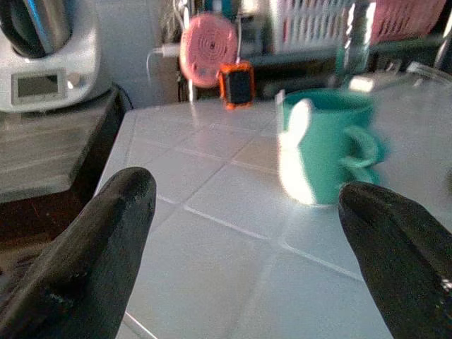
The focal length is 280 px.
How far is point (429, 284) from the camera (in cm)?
6.0
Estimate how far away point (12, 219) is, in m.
0.383
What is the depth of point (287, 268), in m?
0.203
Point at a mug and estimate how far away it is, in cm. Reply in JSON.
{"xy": [328, 150], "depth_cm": 22.3}
